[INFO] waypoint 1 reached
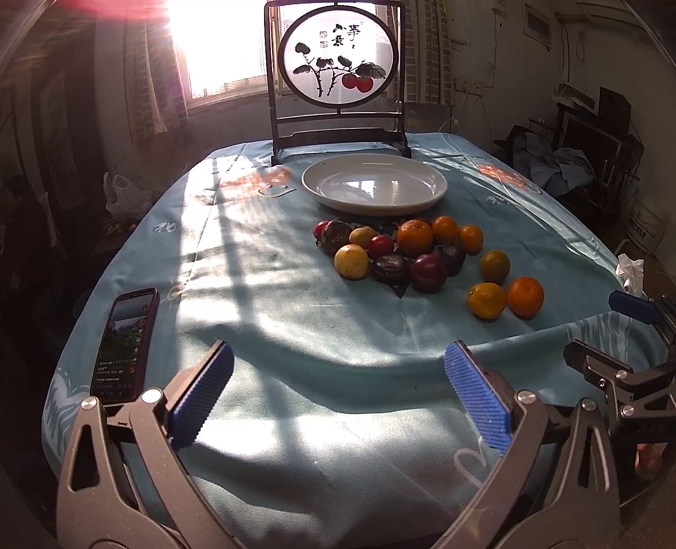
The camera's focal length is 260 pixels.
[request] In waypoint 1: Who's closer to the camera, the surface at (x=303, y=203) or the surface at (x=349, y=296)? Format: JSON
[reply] {"value": "surface at (x=349, y=296)"}
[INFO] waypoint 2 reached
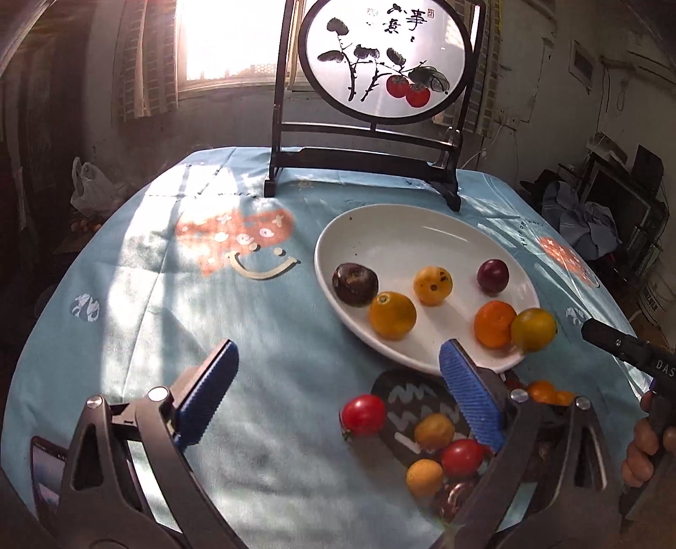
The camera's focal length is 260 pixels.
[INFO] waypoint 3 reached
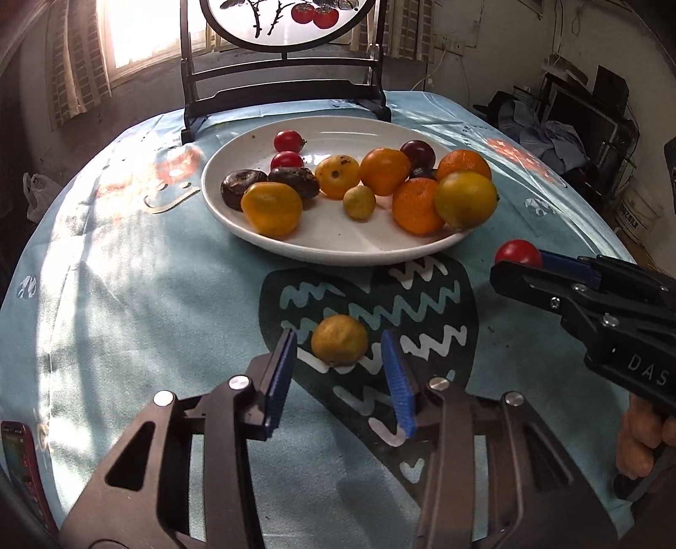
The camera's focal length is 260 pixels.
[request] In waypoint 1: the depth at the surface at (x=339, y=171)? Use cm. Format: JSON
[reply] {"value_cm": 50.5}
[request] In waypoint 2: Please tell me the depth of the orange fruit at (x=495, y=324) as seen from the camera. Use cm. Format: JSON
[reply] {"value_cm": 19.7}
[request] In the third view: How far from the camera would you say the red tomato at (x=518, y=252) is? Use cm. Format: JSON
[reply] {"value_cm": 11.1}
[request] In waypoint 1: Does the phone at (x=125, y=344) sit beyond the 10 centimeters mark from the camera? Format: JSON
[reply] {"value": true}
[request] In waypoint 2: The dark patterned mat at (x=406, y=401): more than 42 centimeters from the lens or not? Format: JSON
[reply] {"value": false}
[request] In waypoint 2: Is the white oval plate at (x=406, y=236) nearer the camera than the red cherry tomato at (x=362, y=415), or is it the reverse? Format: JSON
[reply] {"value": "red cherry tomato"}
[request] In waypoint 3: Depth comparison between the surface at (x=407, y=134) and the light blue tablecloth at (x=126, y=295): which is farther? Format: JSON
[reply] {"value": "surface at (x=407, y=134)"}
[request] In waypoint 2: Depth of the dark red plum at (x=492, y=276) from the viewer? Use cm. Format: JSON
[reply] {"value_cm": 25.7}
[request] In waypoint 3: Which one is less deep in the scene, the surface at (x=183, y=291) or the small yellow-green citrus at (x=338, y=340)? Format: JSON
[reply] {"value": "small yellow-green citrus at (x=338, y=340)"}
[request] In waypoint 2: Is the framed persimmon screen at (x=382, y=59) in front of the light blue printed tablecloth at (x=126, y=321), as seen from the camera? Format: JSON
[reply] {"value": false}
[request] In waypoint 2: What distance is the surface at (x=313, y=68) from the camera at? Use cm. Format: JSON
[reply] {"value_cm": 35.7}
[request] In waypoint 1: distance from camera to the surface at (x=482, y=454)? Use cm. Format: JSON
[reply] {"value_cm": 12.4}
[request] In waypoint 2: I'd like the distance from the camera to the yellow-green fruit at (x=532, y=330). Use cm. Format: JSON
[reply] {"value_cm": 15.8}
